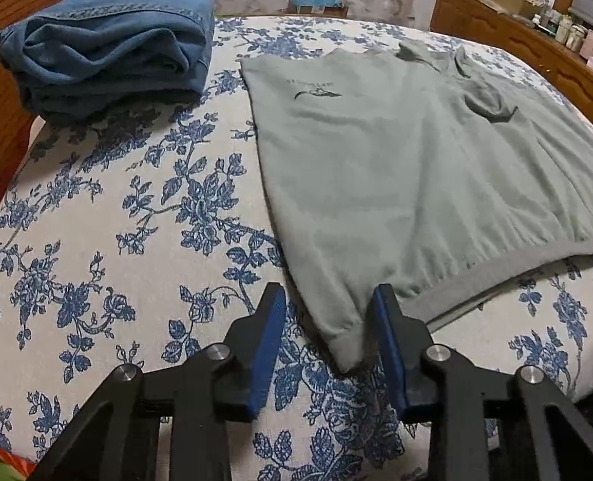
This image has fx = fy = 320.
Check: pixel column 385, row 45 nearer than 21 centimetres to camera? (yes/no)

no

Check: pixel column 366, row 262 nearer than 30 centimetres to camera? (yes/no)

yes

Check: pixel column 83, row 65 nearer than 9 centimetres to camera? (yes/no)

no

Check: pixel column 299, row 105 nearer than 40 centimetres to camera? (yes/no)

yes

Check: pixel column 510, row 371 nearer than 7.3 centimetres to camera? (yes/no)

no

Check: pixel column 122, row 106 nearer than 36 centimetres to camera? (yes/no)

yes

